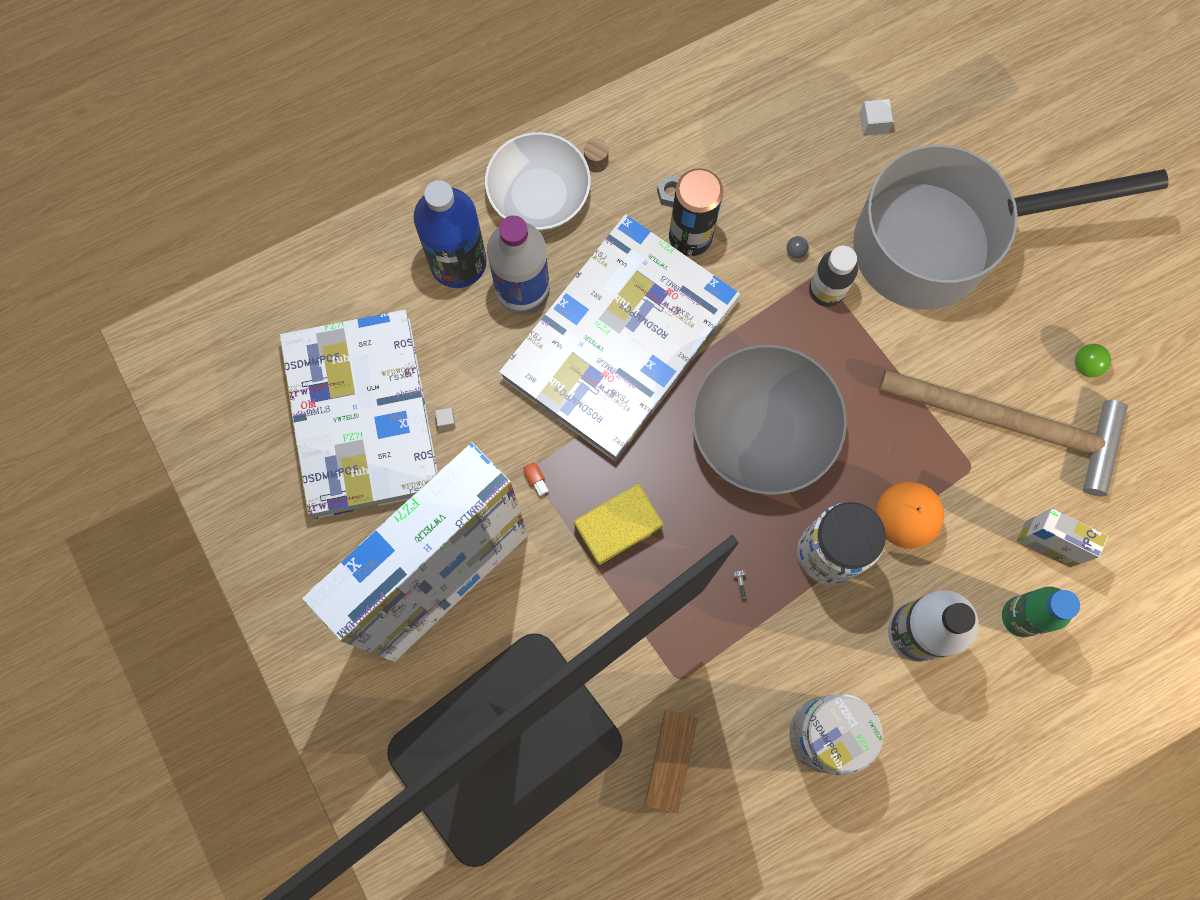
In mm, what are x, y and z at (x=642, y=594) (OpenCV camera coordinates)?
(48, 164, 1372)

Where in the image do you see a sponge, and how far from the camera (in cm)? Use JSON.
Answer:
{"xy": [618, 524], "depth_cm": 135.9}

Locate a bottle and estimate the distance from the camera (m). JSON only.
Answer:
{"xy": [1040, 611], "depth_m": 1.267}

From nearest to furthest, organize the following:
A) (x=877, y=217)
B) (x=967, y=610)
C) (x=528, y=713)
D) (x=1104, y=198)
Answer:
(x=528, y=713)
(x=967, y=610)
(x=1104, y=198)
(x=877, y=217)

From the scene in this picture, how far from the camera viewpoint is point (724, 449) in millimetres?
1402

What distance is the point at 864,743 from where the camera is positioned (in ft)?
4.024

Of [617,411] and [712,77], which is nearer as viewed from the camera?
[617,411]

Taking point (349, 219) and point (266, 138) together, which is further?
point (266, 138)

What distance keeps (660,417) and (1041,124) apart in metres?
0.611

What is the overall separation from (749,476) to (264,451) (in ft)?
1.846

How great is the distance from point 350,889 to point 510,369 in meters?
1.129

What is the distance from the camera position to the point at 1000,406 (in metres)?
1.401

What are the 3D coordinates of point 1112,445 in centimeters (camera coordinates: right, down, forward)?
(58.7, -0.5, 138.8)

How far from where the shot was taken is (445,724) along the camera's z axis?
1328 millimetres

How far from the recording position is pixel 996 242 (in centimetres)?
143.5

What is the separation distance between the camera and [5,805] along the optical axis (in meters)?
2.105

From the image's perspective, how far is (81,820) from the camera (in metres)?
2.100

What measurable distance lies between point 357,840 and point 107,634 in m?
1.481

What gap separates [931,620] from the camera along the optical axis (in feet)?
4.047
